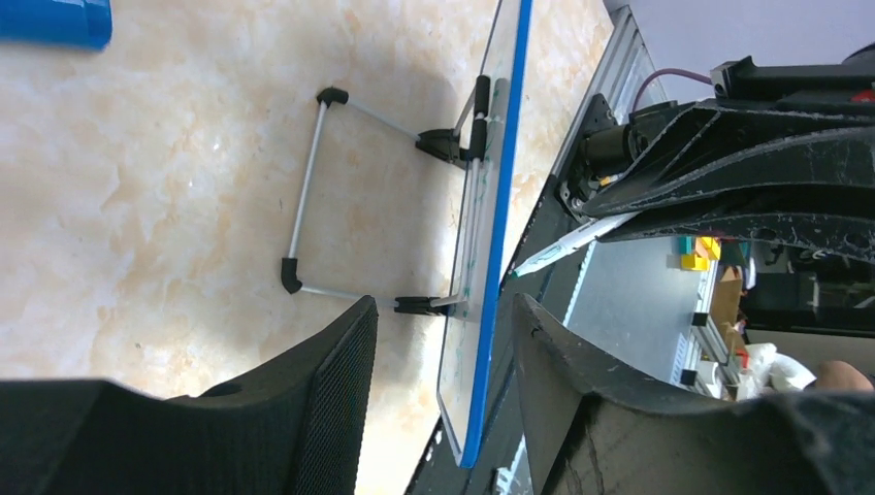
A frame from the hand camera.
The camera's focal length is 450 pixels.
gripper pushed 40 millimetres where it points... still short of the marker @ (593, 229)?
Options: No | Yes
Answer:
Yes
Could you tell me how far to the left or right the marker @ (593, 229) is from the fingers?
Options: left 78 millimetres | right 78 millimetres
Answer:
right 78 millimetres
